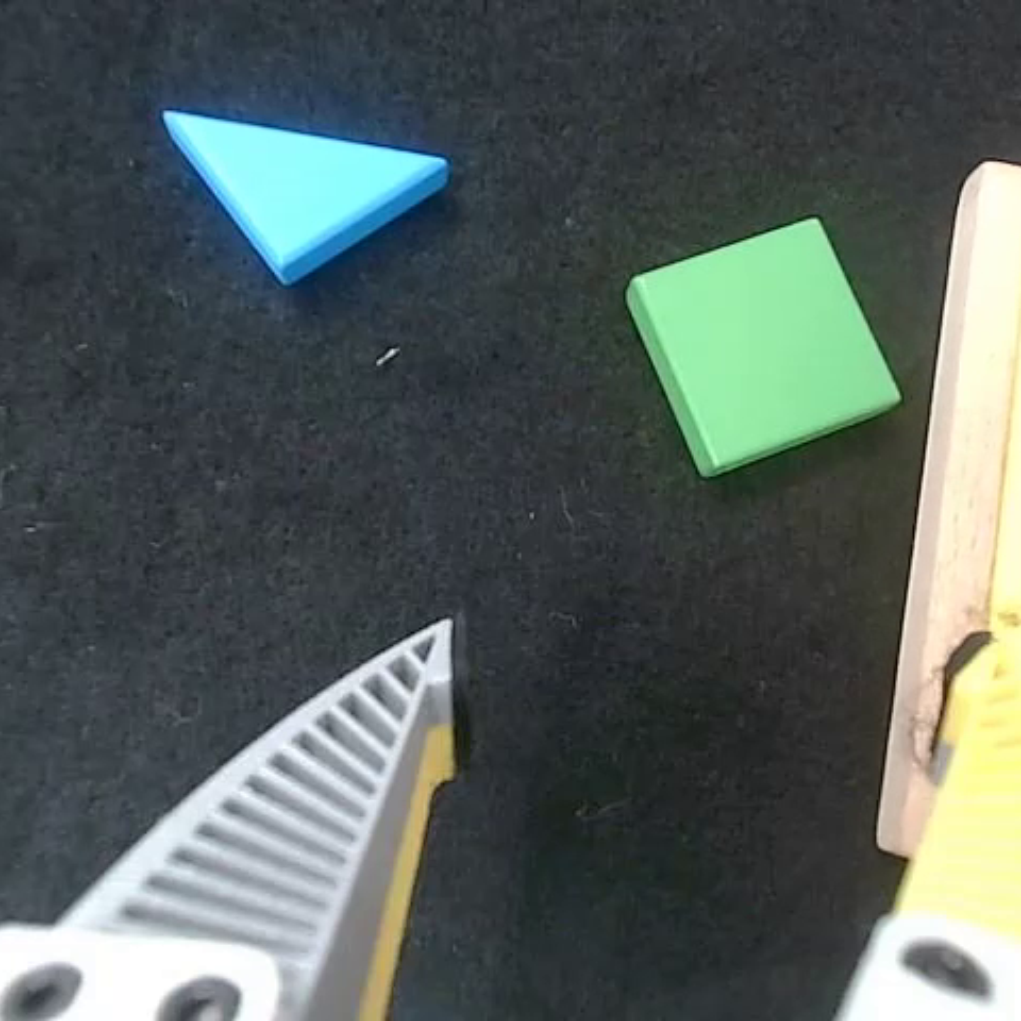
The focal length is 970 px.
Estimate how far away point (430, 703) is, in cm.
11.2
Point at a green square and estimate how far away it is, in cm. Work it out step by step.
Pixel: (762, 343)
Endpoints: (659, 382), (860, 306)
Size in the image = √((860 − 659)² + (382 − 306)²) = 215 px
Real size ≈ 3.6 cm
Depth = focal length × real size / size in the image = 970 × 3.6 / 215 = 16.2 cm
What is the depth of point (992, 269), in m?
0.168
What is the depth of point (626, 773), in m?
0.153
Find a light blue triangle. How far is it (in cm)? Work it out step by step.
Pixel: (307, 190)
Endpoints: (282, 281), (307, 134)
Size in the image = √((307 − 282)² + (281 − 134)²) = 149 px
Real size ≈ 2.6 cm
Depth = focal length × real size / size in the image = 970 × 2.6 / 149 = 16.9 cm
